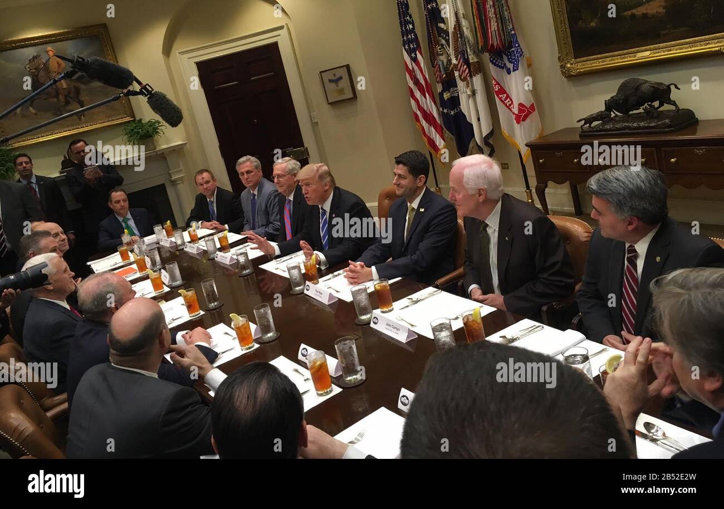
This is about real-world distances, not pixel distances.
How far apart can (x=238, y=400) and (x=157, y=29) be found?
313 inches

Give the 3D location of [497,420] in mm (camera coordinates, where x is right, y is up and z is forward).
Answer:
(154, -190, 712)

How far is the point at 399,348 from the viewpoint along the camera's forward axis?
2.33m

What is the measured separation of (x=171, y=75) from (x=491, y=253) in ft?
21.9

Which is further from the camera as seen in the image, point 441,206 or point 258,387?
point 441,206

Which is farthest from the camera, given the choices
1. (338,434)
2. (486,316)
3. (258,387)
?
(486,316)

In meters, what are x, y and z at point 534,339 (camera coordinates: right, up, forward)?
(0.59, -0.29, 2.14)

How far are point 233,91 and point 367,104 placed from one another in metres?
2.05

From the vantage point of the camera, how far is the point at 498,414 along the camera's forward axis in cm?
71

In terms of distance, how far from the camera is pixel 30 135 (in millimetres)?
7867

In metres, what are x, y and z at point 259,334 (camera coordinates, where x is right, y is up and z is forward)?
(-0.45, -0.35, 2.71)

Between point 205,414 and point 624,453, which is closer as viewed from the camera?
point 624,453

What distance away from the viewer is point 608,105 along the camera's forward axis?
503cm

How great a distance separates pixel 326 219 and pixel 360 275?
1279 mm

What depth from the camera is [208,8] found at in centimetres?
845

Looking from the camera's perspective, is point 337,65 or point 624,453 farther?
point 337,65

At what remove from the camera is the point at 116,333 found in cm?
215

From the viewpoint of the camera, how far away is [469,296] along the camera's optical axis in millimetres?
3320

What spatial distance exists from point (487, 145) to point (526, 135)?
593mm

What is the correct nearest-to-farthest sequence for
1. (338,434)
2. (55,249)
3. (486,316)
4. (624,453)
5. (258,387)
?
(624,453) → (258,387) → (338,434) → (486,316) → (55,249)

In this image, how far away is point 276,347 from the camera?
102 inches

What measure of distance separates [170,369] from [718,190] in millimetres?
4277

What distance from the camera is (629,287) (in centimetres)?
248
